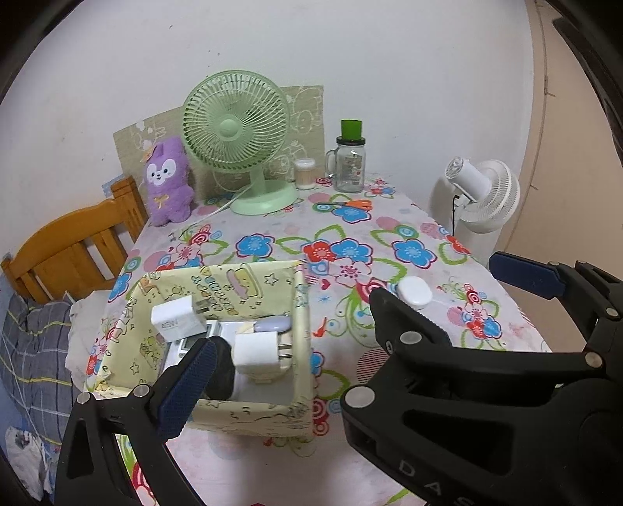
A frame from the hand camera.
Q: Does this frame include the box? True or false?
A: true
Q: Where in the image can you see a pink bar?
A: The camera can't see the pink bar from here.
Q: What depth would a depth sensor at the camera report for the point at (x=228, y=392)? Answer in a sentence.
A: The point at (x=228, y=392) is at a depth of 0.220 metres.
